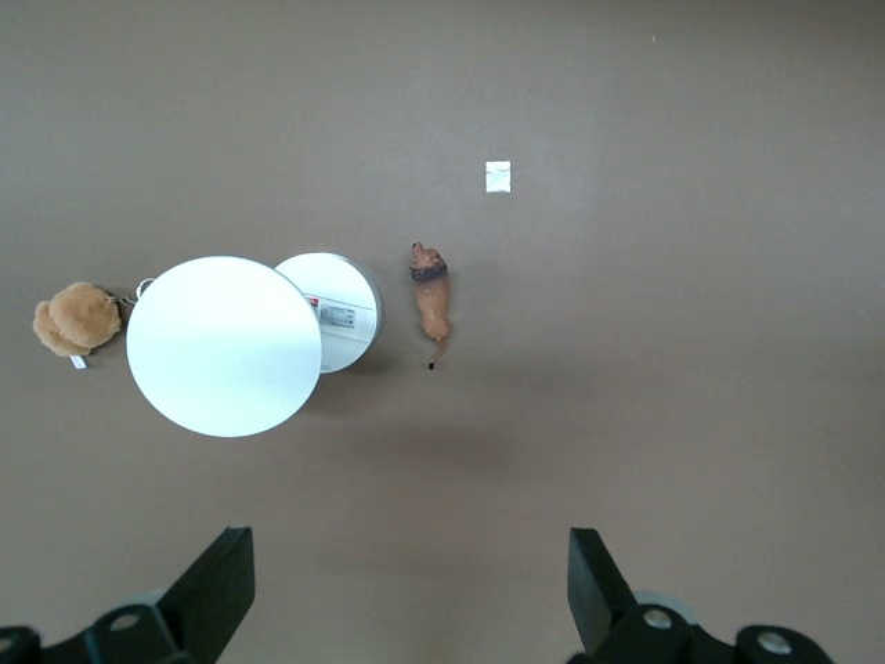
<question>is it lined up with the lion statue within 40 millimetres or not
Format: JSON</question>
<answer>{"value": false}</answer>
<question>remaining end effector advance to the lion statue? (Unit: millimeters) Format: JSON</question>
<answer>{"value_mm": 339}</answer>
